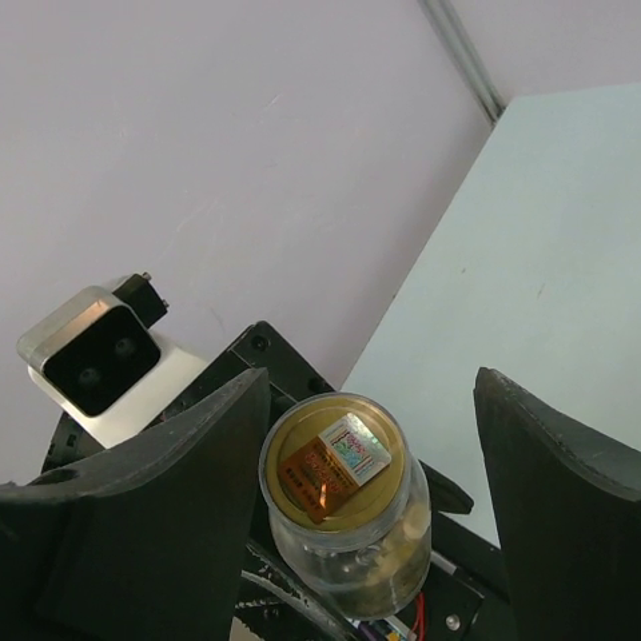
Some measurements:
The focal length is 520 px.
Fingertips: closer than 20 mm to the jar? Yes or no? No.
